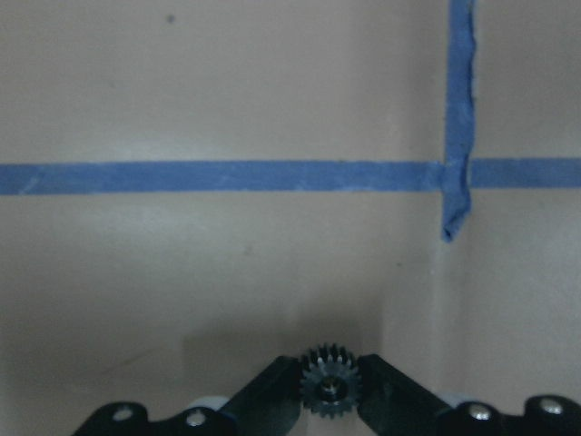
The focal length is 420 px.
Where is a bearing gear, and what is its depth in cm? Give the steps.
Location: (331, 379)
Edge pixels: (300, 381), (360, 381)
Apparent span = 360 - 300 = 60 px
True span ~ 1.9 cm
Depth = focal length * true span / apparent span = 420 * 1.9 / 60 = 13.3 cm
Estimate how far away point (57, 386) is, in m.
0.148
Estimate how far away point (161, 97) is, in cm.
13.5
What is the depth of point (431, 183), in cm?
14.1
